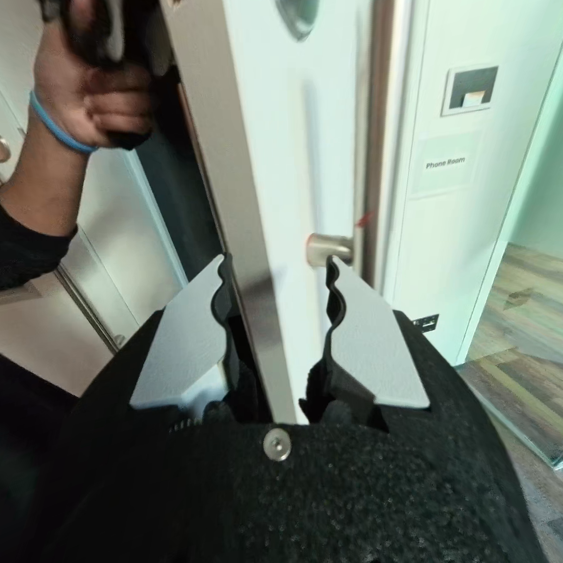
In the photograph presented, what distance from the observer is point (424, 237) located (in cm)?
100.7

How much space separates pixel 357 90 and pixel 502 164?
1.160 m

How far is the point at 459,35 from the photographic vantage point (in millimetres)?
685

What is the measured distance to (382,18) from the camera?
0.129 meters

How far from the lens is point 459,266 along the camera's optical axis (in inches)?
44.43

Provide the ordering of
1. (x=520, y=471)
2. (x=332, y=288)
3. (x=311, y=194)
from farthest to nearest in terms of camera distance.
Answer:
(x=520, y=471)
(x=311, y=194)
(x=332, y=288)

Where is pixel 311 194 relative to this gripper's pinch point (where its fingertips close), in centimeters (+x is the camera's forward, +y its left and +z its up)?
(6.3, -2.8, 6.4)

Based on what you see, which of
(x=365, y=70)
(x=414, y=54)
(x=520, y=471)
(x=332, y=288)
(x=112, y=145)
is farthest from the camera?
(x=520, y=471)

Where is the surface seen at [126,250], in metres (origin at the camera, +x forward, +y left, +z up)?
(0.778, 0.511, 0.103)

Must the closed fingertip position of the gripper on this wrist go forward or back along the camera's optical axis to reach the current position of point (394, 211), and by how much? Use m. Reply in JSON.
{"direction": "forward", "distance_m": 0.765}

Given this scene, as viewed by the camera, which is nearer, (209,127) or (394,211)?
(209,127)

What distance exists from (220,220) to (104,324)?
3.055 ft

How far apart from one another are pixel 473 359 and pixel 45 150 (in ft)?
7.030

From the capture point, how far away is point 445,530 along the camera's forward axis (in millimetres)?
39

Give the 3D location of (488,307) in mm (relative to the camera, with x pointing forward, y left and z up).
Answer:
(1579, -1383, -171)

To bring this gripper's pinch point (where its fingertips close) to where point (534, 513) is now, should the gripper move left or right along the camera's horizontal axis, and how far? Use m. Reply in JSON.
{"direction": "right", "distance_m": 1.054}

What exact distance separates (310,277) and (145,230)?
2.348 ft

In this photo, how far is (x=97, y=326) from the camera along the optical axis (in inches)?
31.36

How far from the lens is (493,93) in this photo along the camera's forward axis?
78.0 centimetres

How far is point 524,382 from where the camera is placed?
1.433 meters

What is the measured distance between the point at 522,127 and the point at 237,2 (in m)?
1.228

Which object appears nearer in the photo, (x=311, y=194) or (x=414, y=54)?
(x=311, y=194)

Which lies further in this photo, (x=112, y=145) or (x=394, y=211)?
(x=394, y=211)

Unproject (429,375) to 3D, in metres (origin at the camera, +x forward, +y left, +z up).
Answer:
(0.068, -0.042, -0.027)

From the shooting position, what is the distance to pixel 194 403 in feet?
0.212

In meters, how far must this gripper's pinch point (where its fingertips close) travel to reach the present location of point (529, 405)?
1.948

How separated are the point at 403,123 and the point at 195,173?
804 millimetres
